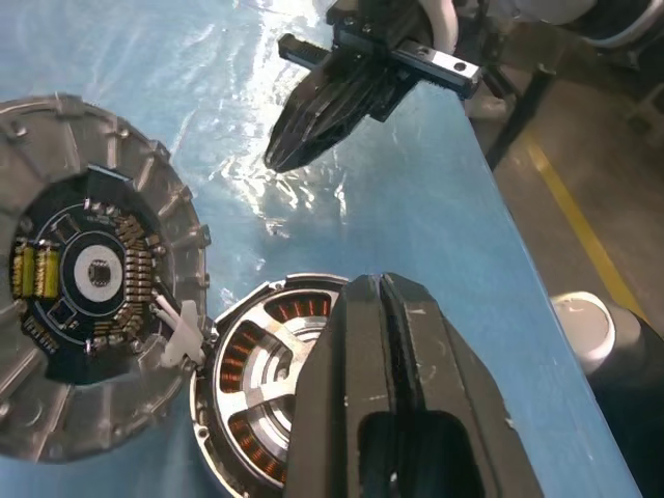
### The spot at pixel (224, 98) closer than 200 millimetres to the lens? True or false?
false

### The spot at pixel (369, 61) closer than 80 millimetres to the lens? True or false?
false

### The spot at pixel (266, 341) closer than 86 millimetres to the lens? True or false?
false

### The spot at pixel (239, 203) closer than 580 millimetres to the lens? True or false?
true

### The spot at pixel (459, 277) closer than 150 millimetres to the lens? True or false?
false

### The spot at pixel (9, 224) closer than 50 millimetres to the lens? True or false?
false

